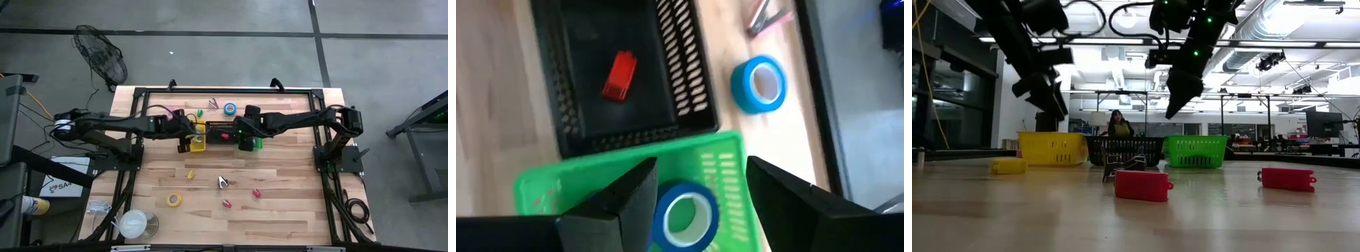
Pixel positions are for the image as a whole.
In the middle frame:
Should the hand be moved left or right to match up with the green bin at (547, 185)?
left
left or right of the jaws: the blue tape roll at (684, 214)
left
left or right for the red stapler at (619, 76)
left
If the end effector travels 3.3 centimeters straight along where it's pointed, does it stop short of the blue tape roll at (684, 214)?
yes
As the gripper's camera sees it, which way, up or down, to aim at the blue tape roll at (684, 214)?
down
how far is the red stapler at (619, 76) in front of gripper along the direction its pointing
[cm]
about 8.3 centimeters
